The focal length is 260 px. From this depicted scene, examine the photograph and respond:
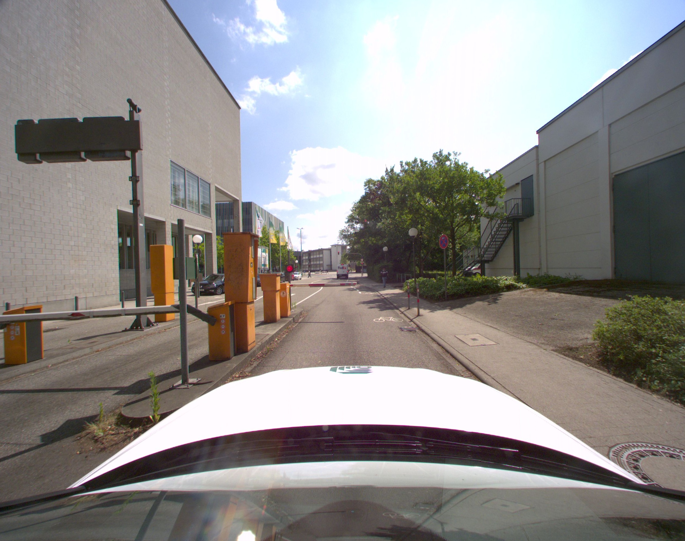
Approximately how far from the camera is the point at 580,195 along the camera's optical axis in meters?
11.7

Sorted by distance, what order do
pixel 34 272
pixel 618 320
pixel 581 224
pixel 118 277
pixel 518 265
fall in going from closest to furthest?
1. pixel 618 320
2. pixel 34 272
3. pixel 581 224
4. pixel 118 277
5. pixel 518 265

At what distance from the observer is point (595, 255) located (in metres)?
11.1

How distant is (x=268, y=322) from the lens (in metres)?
7.11

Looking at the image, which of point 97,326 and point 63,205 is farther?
point 63,205

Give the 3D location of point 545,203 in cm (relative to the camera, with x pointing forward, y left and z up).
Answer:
(1384, -1067, 349)

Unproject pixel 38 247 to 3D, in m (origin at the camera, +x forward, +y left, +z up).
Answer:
(9.62, 11.57, 0.80)

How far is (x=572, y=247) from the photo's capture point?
12.3 m

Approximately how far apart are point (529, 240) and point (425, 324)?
1221 centimetres

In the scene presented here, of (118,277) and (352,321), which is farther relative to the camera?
(118,277)

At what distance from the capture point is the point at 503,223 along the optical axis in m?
15.9

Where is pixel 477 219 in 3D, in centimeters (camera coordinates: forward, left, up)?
(1202, -613, 231)

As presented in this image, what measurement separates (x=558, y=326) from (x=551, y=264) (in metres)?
10.3

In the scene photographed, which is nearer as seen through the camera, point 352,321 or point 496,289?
point 352,321

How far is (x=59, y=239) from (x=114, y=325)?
5.56 m

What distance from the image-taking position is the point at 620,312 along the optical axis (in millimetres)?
3700

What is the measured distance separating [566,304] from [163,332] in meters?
11.0

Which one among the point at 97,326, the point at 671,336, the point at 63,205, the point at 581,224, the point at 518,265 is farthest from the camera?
the point at 518,265

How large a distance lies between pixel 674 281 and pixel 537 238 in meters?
6.17

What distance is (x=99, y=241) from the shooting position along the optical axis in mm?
11937

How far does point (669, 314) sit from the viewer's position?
10.7ft

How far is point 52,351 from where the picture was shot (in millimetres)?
4732

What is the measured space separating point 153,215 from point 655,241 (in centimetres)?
2324
